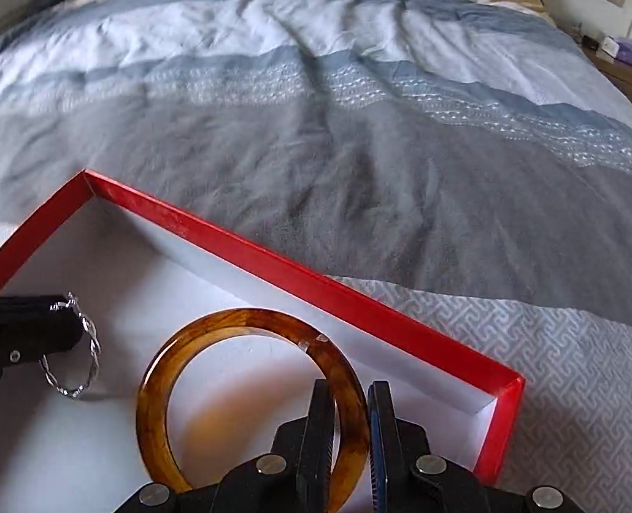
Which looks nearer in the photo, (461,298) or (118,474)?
(118,474)

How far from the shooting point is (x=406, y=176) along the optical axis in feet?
0.634

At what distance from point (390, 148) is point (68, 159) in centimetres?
22.4

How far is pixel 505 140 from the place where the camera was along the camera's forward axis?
233mm

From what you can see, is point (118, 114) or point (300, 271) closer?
point (300, 271)

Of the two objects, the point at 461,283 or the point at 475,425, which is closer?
the point at 475,425

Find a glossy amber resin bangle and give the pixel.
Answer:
[243, 398]

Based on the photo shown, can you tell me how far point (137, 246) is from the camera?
0.164 meters

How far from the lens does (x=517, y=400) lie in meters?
0.085

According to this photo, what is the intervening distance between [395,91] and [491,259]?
171 millimetres

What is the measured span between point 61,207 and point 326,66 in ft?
0.792

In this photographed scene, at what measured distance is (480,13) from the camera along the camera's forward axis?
606 millimetres

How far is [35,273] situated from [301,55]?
0.283m

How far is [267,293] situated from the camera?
0.431ft

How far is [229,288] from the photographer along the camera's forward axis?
14.4cm

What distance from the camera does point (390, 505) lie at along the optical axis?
65 millimetres

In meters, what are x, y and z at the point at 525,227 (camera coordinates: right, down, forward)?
(0.106, -0.017, 0.173)

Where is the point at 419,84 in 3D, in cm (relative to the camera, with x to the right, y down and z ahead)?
(8.2, -14.4, 28.3)
